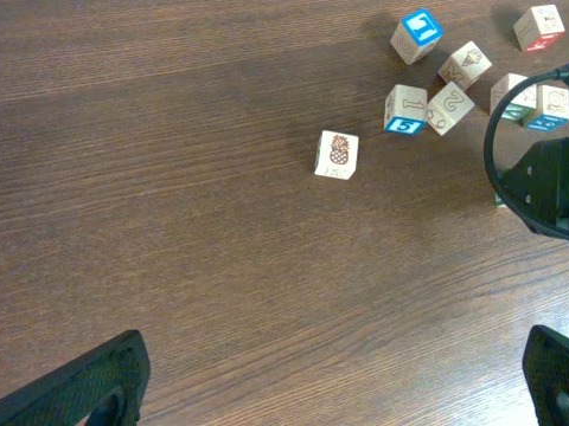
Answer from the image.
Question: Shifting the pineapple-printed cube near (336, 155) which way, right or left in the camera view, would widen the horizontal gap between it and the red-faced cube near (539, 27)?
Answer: left

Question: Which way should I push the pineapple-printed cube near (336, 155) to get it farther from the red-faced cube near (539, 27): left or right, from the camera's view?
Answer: left

